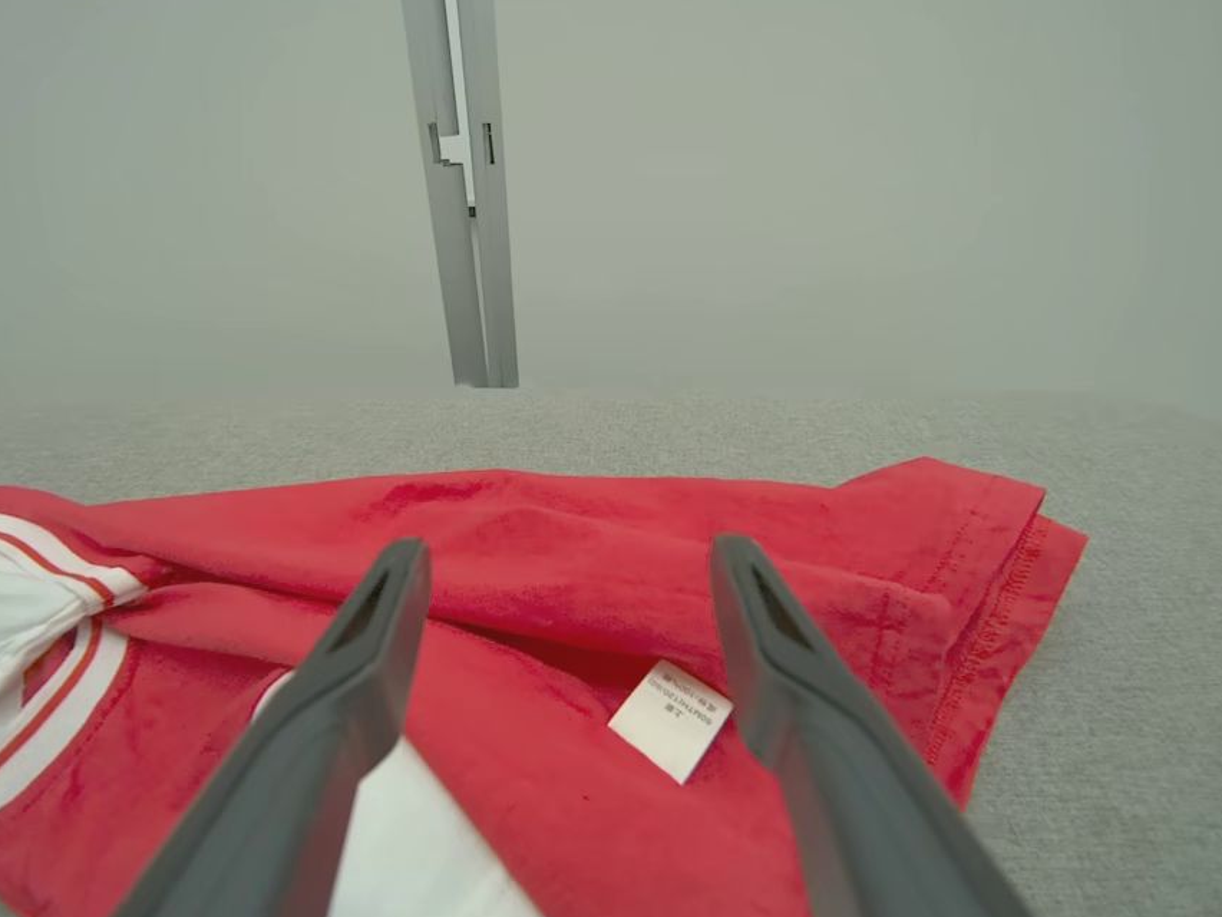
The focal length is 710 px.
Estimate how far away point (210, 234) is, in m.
0.750
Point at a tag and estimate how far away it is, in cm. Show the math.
Pixel: (670, 722)
Endpoints: (644, 756), (701, 680)
Size in the image = sqrt((701 - 644)^2 + (756 - 680)^2) = 95 px
True size: about 2.8 cm
Depth = focal length * true size / size in the image = 710 * 2.8 / 95 = 20.9 cm
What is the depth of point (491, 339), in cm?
77.3
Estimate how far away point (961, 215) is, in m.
0.657
